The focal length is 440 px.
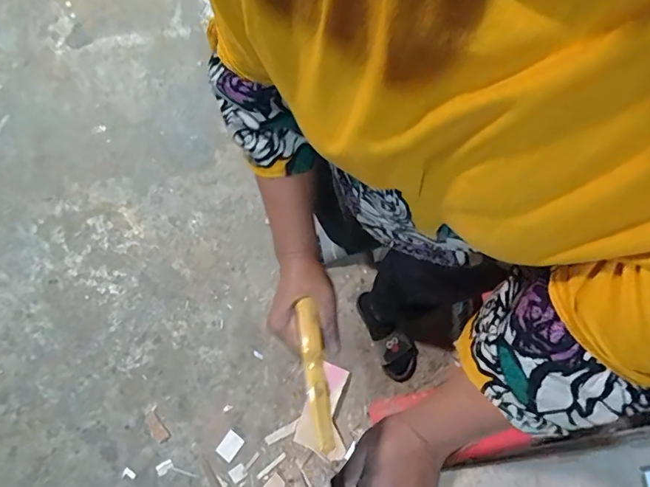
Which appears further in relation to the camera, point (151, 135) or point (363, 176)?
point (151, 135)

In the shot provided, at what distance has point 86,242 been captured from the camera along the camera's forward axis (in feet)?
4.080

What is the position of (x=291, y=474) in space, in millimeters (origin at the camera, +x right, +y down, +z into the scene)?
(-86, 578, 1094)

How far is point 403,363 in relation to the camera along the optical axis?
3.869ft

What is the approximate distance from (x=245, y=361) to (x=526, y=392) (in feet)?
3.071

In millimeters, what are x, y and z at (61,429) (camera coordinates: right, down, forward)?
(-682, 481, 1082)

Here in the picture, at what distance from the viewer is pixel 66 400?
1111 millimetres

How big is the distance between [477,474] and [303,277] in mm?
282

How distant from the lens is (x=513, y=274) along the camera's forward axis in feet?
1.272

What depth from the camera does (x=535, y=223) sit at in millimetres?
270

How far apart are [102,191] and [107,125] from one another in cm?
23.3

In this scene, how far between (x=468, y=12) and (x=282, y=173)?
0.877 ft

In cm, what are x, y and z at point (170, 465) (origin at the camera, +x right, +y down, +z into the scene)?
(-39.2, 56.5, 108.5)

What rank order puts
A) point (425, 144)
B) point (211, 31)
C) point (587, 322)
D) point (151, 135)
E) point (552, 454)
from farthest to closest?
1. point (151, 135)
2. point (552, 454)
3. point (211, 31)
4. point (587, 322)
5. point (425, 144)

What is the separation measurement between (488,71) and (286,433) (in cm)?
109.5

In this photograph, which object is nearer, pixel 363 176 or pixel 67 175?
pixel 363 176

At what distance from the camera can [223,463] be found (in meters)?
1.099

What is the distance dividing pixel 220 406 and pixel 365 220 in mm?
827

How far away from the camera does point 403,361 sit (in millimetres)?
1180

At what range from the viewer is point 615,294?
0.890 ft

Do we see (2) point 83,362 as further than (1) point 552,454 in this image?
Yes

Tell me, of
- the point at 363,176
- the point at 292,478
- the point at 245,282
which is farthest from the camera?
the point at 245,282

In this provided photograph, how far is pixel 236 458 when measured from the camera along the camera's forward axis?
110.0 cm
